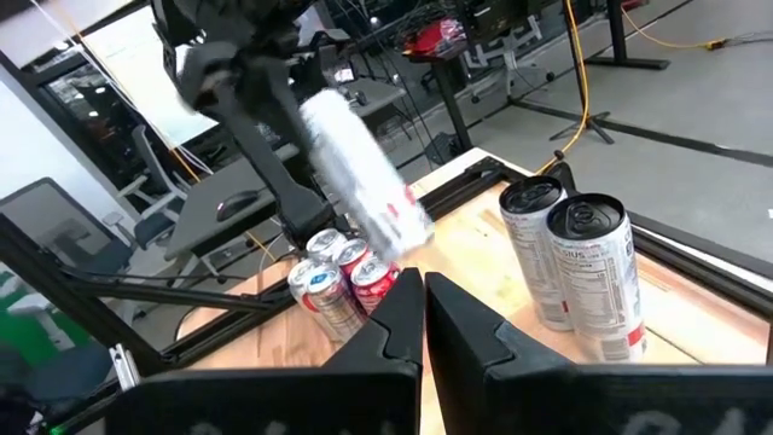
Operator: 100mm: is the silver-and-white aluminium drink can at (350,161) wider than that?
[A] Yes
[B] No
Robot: B
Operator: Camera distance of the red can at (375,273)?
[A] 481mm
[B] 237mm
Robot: A
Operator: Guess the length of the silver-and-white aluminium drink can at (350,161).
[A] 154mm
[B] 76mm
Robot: A
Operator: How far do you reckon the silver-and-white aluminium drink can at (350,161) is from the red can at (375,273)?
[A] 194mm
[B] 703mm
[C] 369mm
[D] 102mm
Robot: A
